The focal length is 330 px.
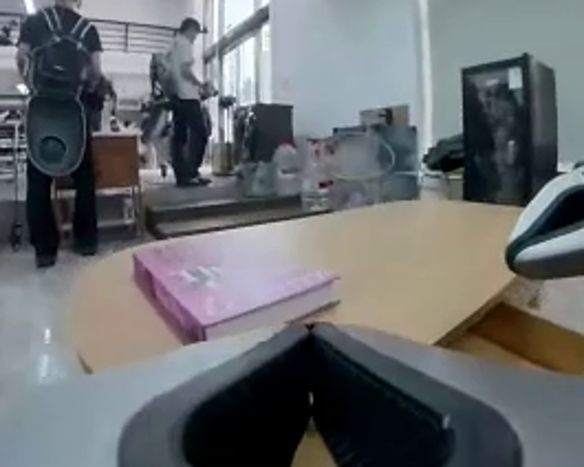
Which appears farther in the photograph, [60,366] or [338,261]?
[60,366]

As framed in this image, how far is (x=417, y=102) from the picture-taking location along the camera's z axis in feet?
8.517

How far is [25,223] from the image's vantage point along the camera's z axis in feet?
6.940

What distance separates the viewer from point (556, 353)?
1.135ft

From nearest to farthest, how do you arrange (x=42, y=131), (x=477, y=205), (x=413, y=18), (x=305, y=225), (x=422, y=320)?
(x=422, y=320), (x=305, y=225), (x=477, y=205), (x=42, y=131), (x=413, y=18)

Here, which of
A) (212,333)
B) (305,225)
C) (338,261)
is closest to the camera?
(212,333)

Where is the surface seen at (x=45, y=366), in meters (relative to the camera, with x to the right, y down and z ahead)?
(-0.746, 0.440, 0.892)

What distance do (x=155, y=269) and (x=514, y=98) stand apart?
1.683m

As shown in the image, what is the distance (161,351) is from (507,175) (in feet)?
5.671

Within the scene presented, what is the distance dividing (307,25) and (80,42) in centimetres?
282.4

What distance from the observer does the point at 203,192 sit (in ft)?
9.513

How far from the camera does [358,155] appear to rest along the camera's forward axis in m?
2.527

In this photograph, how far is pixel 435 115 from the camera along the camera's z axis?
2.674 meters

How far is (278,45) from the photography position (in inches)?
158.36

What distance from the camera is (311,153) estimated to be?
2.933m

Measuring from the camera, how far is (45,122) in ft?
4.907

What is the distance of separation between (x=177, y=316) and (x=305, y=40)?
406.1 cm

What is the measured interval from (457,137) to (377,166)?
2.090 ft

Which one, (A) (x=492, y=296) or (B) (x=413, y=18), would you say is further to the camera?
(B) (x=413, y=18)

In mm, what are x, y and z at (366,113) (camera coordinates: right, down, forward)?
(738, -1162, 3043)

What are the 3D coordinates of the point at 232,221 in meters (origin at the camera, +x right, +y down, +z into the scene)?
(-0.453, -0.086, 2.525)

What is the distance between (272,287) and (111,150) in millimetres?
2197

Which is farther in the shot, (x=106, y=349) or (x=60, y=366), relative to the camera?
(x=60, y=366)
